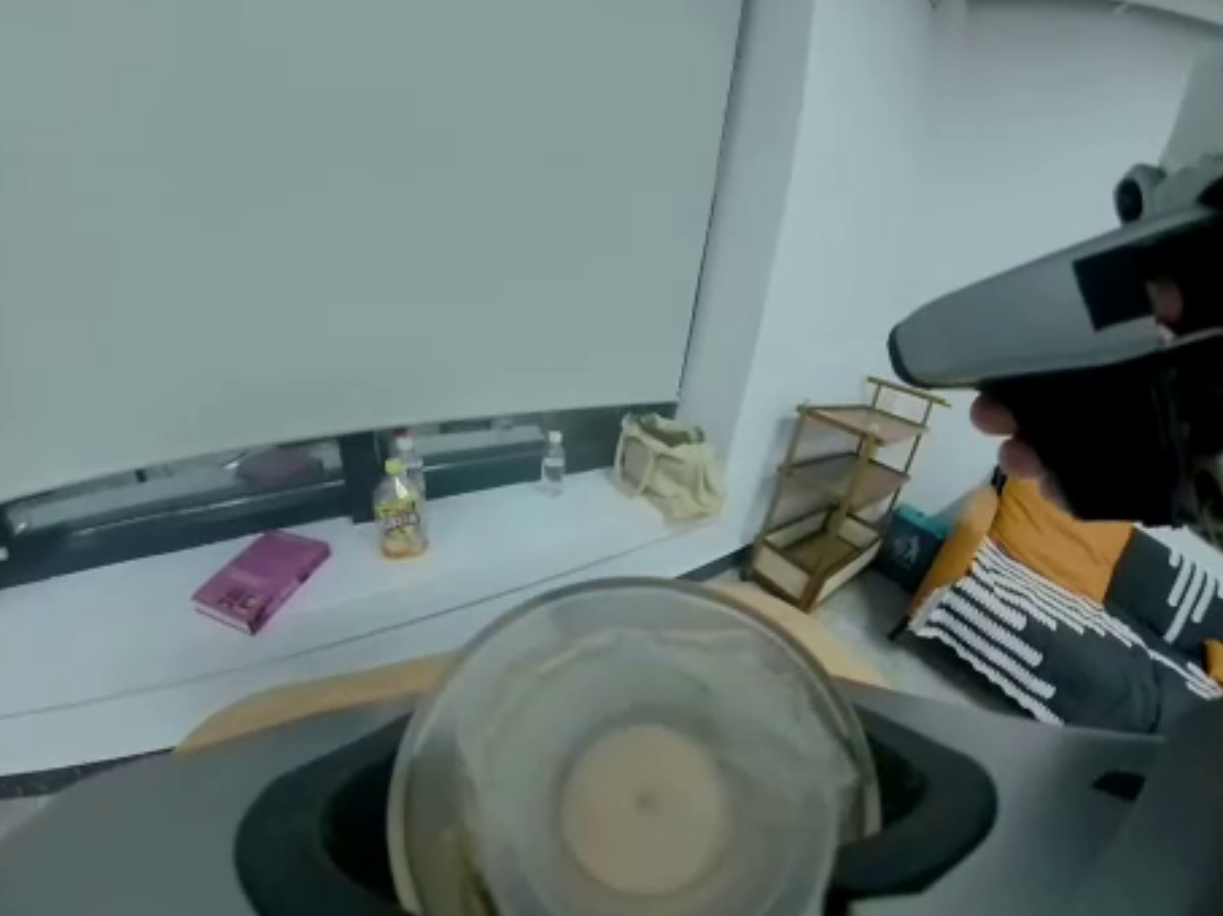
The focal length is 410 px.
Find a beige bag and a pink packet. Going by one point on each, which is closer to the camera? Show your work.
Beige bag: pixel (669, 464), depth ≈ 105.9 cm
Pink packet: pixel (273, 564), depth ≈ 62.8 cm
Compare the depths: 62.8 < 105.9
Answer: pink packet
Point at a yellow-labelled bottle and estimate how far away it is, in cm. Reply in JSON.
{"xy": [400, 507], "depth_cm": 70.5}
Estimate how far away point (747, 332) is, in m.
1.045
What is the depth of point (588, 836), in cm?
7.4
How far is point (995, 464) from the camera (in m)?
1.366
